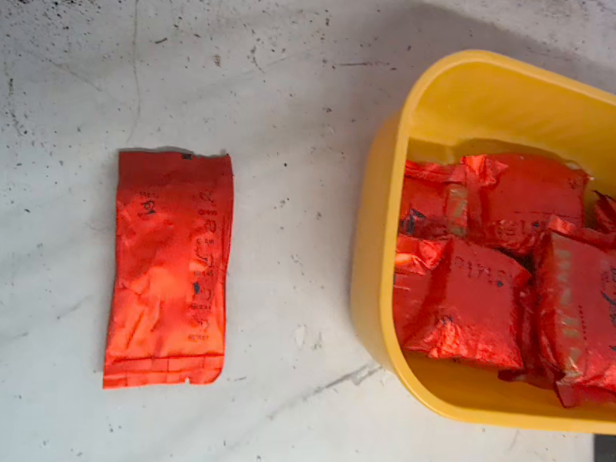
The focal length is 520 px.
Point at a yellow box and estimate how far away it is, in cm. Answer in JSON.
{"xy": [484, 104], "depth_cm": 29.0}
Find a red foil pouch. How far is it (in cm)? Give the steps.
Position in the image: (172, 232)
Edges: (116, 267), (225, 275)
Size in the image = √((225 − 116)² + (275 − 267)²) = 109 px
Actual size ≈ 4.9 cm
Depth = focal length × actual size ÷ size in the image = 520 × 4.9 ÷ 109 = 23.4 cm
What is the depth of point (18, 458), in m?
0.23
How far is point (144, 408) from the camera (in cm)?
24.5
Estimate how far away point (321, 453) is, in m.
0.27
